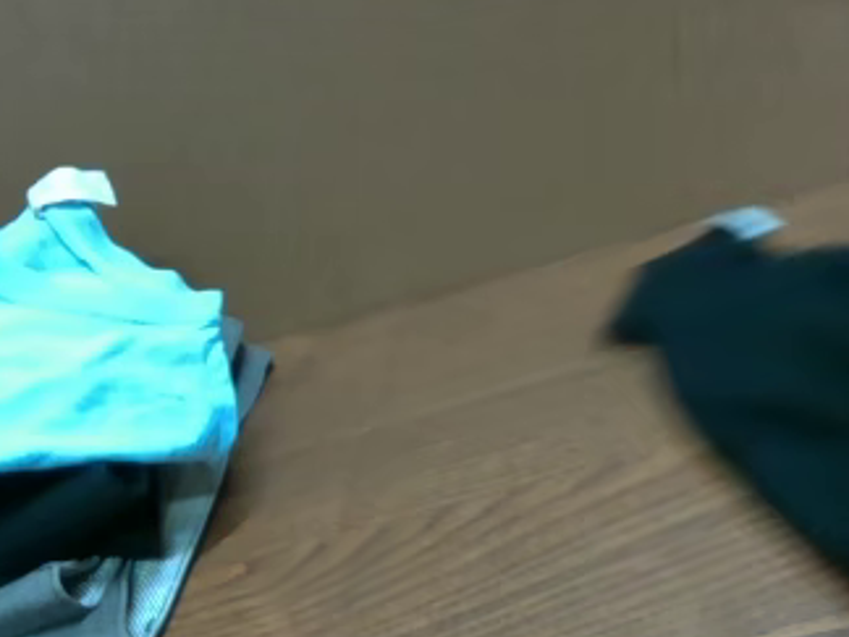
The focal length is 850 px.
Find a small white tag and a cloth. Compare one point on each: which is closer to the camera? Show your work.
Small white tag: at (77, 184), depth: about 45.7 cm
Cloth: at (30, 360), depth: about 38.7 cm
Compare the depths: 38.7 < 45.7
Closer to the camera: cloth
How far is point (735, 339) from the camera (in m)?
0.455
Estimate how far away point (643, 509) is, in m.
0.365
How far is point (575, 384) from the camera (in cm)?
46.5
